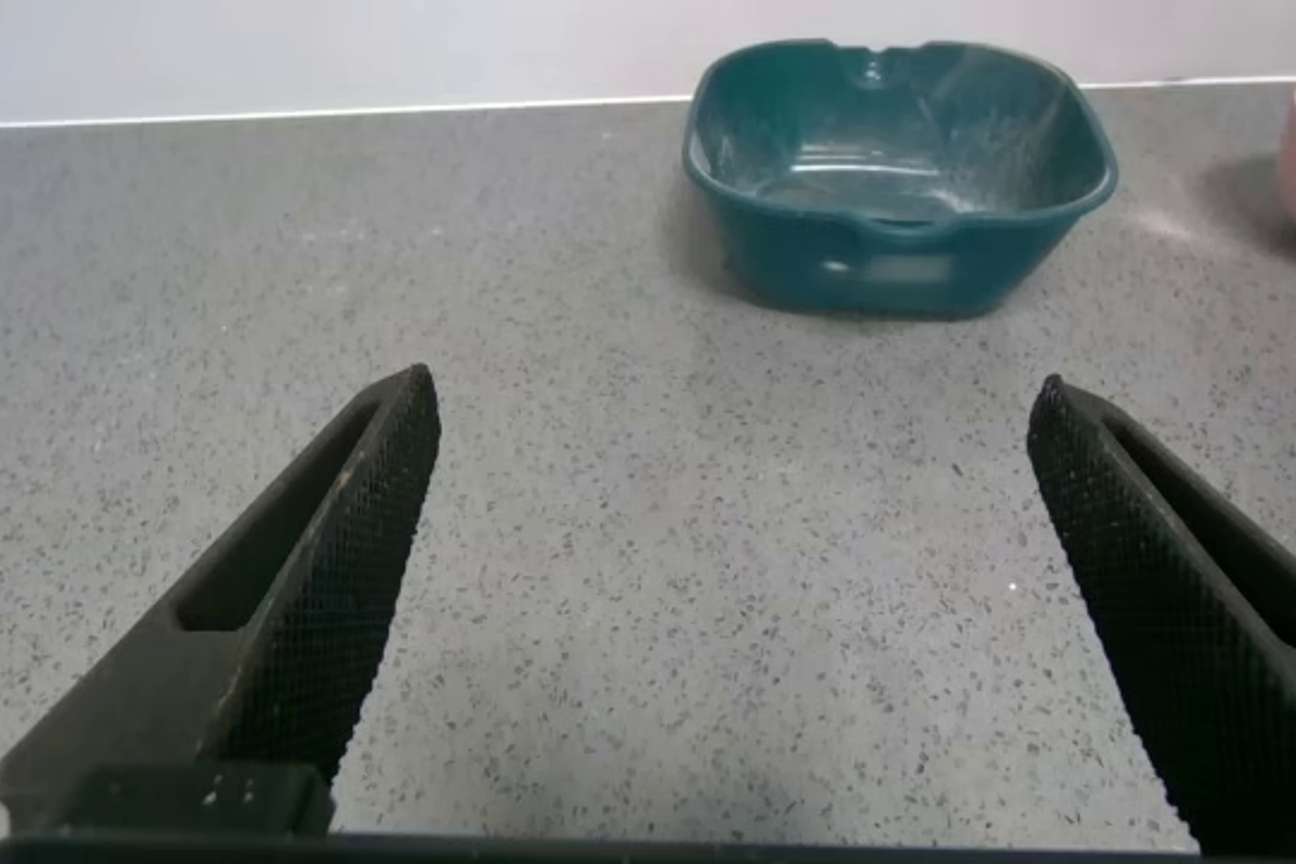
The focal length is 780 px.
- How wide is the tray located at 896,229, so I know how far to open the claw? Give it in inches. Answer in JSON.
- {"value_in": 7.8}
